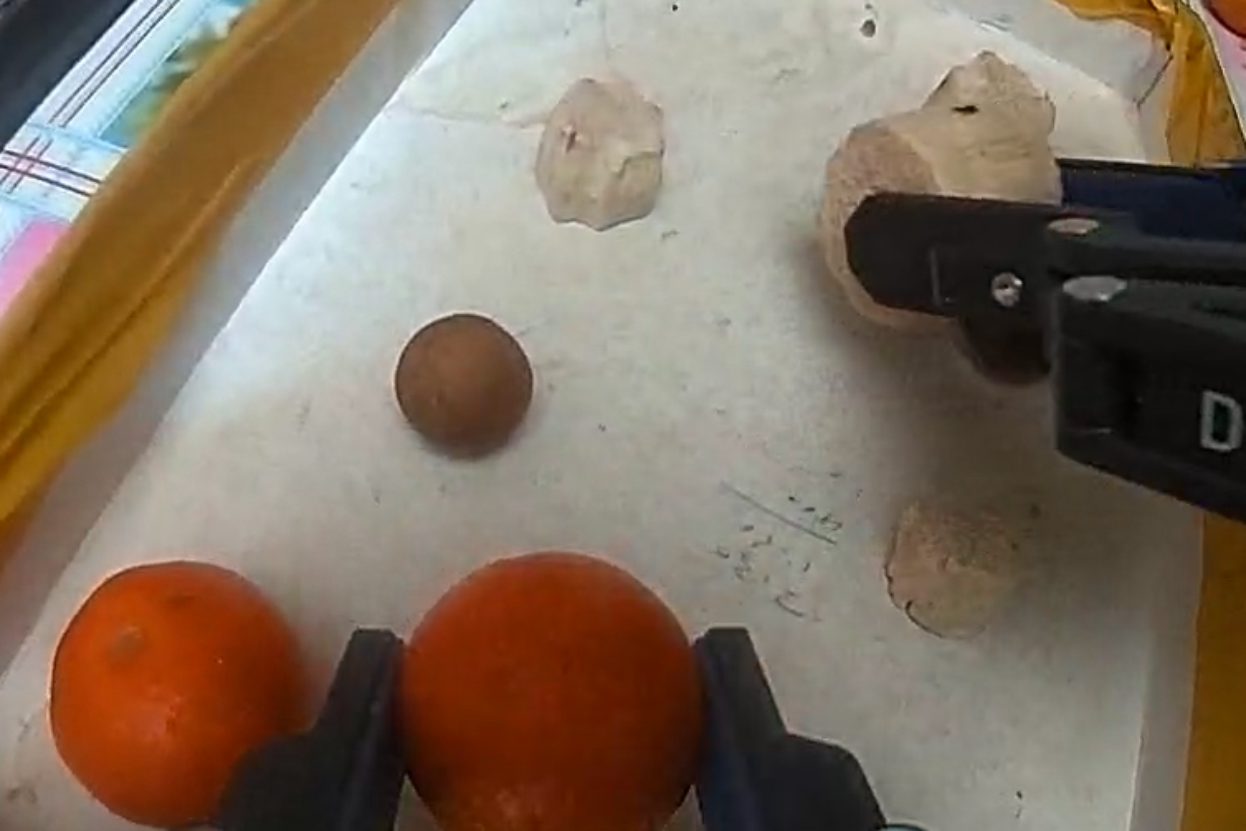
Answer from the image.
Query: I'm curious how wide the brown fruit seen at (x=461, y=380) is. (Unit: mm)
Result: Roughly 22mm
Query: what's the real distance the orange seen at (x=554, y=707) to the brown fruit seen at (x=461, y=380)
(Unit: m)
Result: Roughly 0.064m
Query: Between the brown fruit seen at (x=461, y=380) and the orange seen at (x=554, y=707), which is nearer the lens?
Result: The orange
